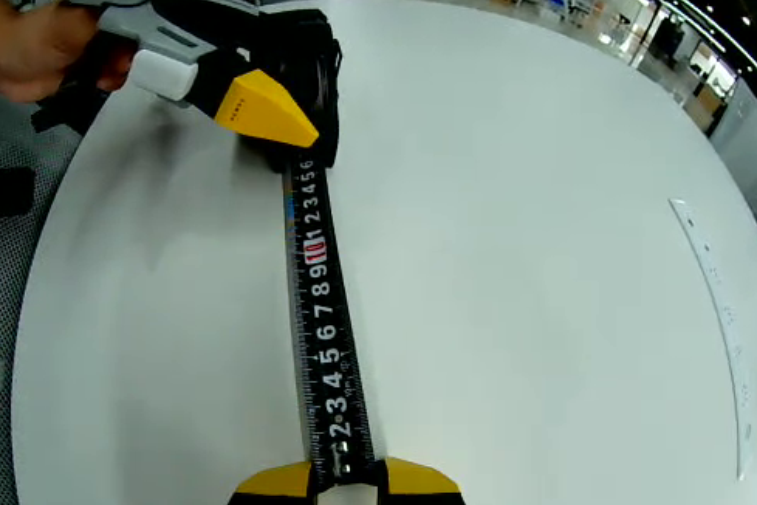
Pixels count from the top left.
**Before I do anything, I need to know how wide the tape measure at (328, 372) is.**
2.3 centimeters

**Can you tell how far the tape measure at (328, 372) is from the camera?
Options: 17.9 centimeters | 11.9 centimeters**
11.9 centimeters

